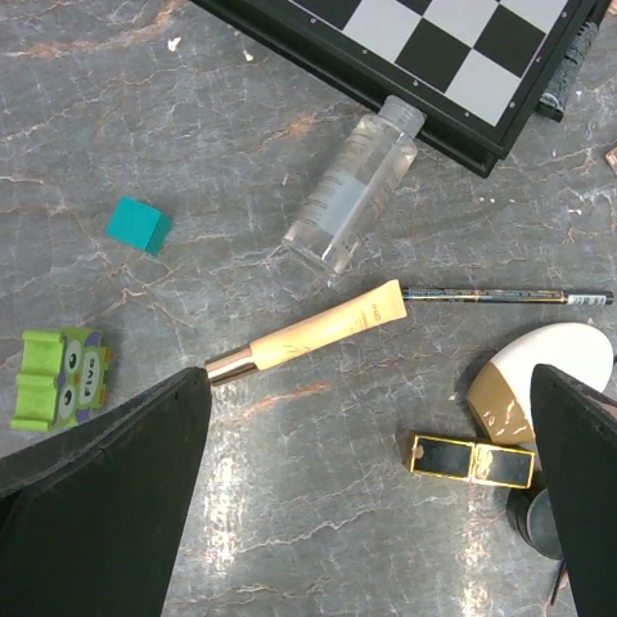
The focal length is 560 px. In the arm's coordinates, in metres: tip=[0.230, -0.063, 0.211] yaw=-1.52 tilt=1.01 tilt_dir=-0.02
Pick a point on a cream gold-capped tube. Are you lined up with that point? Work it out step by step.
Cream gold-capped tube: pixel (310, 334)
Where the gripper would land, going straight down: (337, 378)
Error right in the image: about -0.017 m
Error up in the image: about 0.027 m
Image right, in the arm's axes = (cos(yaw), sin(yaw)) = (cos(-1.52), sin(-1.52)) = (0.051, -0.999)
Image up, in the arm's axes = (-sin(yaw), cos(yaw)) = (0.999, 0.051)
Move = error right * image right + error up * image up = -0.017 * (0.051, -0.999) + 0.027 * (0.999, 0.051) = (0.026, 0.018) m
Goal = tip + move = (0.230, -0.063) + (0.026, 0.018) = (0.256, -0.045) m
Distance to move = sqrt(0.026^2 + 0.018^2) = 0.032 m
Lined up (within 0.02 m)? 0.032 >= 0.02, so no
